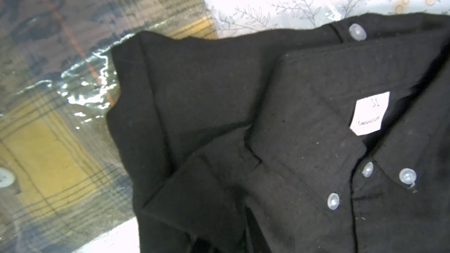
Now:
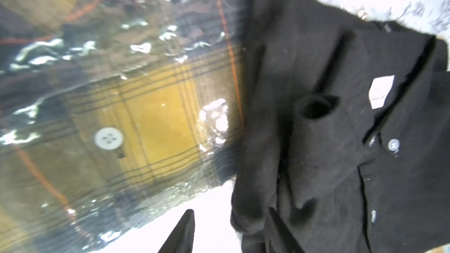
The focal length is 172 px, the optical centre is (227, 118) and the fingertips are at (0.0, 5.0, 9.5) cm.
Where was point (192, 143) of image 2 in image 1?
[82, 175]
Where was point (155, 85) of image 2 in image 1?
[22, 121]
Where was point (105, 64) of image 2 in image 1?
out of view
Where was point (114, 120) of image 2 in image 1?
out of view
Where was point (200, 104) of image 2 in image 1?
[76, 135]
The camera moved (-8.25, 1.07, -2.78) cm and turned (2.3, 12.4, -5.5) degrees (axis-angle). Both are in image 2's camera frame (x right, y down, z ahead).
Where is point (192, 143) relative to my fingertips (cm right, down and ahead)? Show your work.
Same point in image 1: (82, 175)
Lens distortion: small
With the camera's turn undone = (82, 175) rotated by (-2.3, -12.4, 5.5) degrees = (-8, 179)
Disparity in x = -8 - 192 = -200 px
Pixels from centre = -8 - 227 = -235 px
Depth = (focal length · move right - pixels from centre · move ahead) / disparity = (172 · (-8.25) - (-235) · (-2.78)) / (-200) = (-1419 - 653.3) / (-200) = -2072.3 / (-200) = 10.4 cm
Right of the camera = (x - centre x) · depth / focal length = (192 - 227) · 10.4 / 172 = -2.1 cm
Down from the camera = (y - centre y) · depth / focal length = (143 - 118) · 10.4 / 172 = 1.5 cm
From the fingertips = (right, down, depth) - fingertips = (-2.1, 1.5, 10.4) - (0.0, 5.0, 9.5) = (-2.1, -3.5, 0.9) cm
Is that point where the fingertips would close? no
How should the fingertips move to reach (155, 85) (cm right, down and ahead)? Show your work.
Same point in image 1: (22, 121)
Lens distortion: small
With the camera's turn undone = (22, 121) rotated by (-2.3, -12.4, 5.5) degrees = (-101, 101)
Disparity in x = -101 - 155 = -256 px
Pixels from centre = -101 - 227 = -328 px
Depth = (focal length · move right - pixels from centre · move ahead) / disparity = (172 · (-8.25) - (-328) · (-2.78)) / (-256) = (-1419 - 911.84) / (-256) = -2330.84 / (-256) = 9.1 cm
Right of the camera = (x - centre x) · depth / focal length = (155 - 227) · 9.1 / 172 = -3.8 cm
Down from the camera = (y - centre y) · depth / focal length = (85 - 118) · 9.1 / 172 = -1.7 cm
From the fingertips = (right, down, depth) - fingertips = (-3.8, -1.7, 9.1) - (0.0, 5.0, 9.5) = (-3.8, -6.7, -0.4) cm
Is that point where the fingertips would close? no
